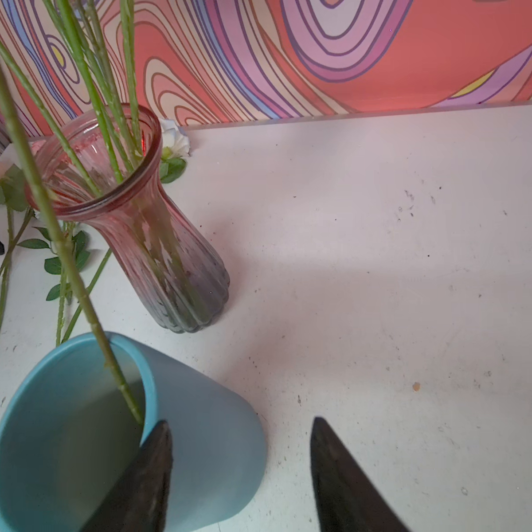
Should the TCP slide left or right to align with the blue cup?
left
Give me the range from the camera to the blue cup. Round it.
0.15 metres
